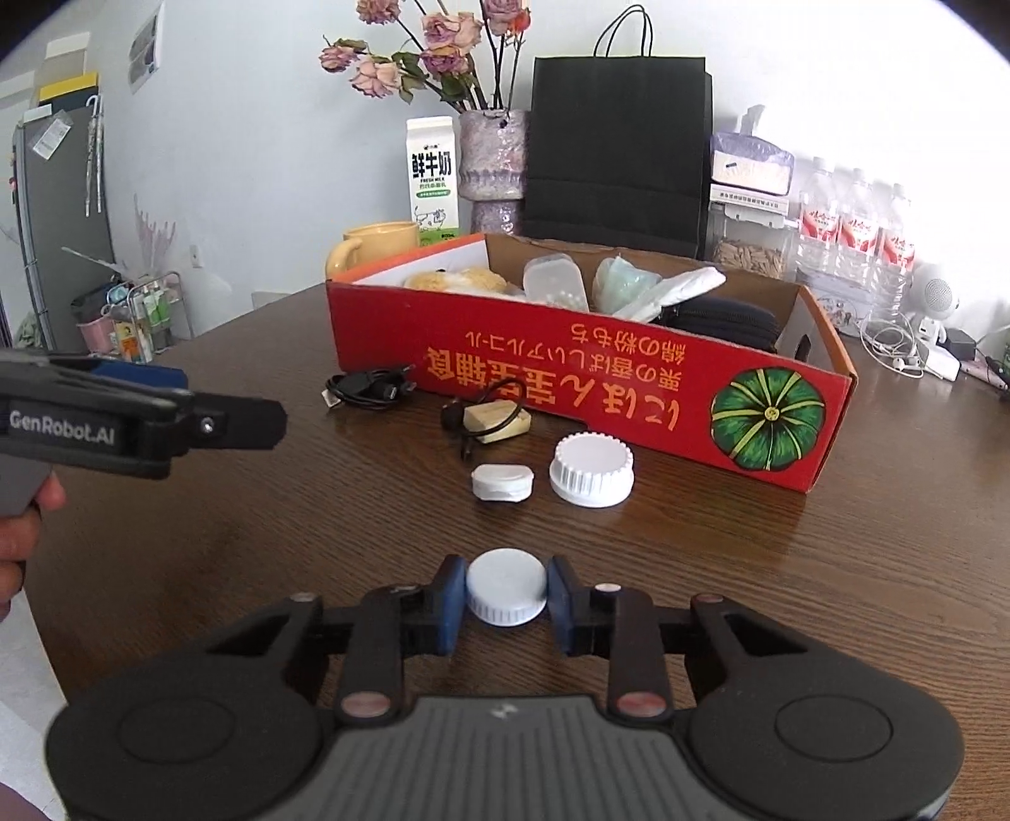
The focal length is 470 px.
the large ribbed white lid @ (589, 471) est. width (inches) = 1.5
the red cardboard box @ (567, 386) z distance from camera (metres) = 0.251
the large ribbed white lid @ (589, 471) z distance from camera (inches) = 8.3
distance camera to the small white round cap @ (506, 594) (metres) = 0.135
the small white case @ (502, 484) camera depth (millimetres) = 205
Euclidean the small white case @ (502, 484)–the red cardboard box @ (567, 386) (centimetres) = 7.6
